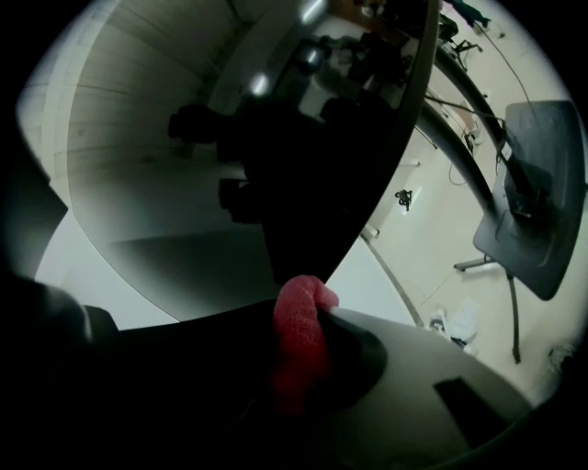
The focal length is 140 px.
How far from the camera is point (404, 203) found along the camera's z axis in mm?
1149

